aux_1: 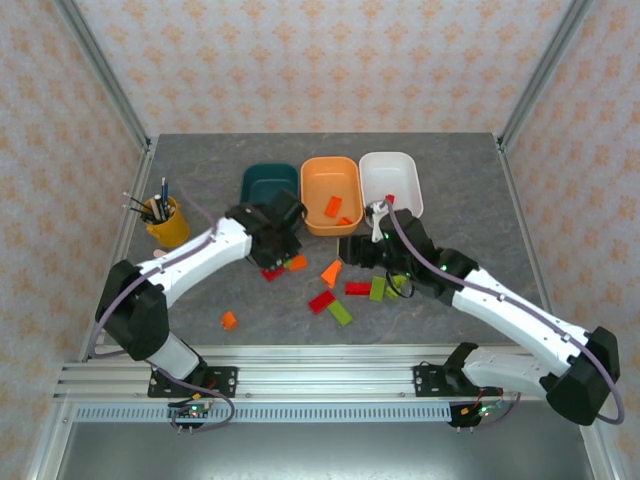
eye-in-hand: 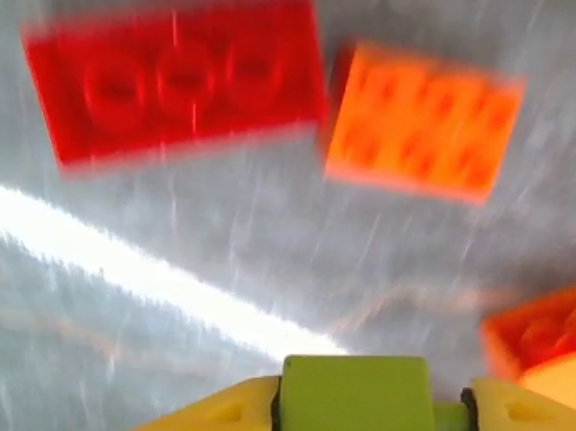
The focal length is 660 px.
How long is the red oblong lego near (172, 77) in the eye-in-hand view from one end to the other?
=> 6.4 cm
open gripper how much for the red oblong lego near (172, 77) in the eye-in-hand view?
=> 3.2 cm
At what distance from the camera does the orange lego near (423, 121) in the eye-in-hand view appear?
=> 17.1 cm
